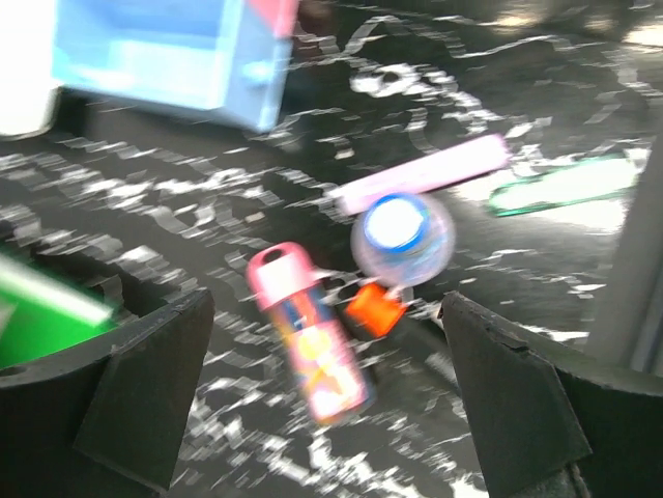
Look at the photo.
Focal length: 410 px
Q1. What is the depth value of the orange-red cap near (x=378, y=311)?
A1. About 11.5 in.

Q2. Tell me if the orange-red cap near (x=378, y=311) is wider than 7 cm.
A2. No.

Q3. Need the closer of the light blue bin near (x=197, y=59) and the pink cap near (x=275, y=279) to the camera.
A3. The pink cap.

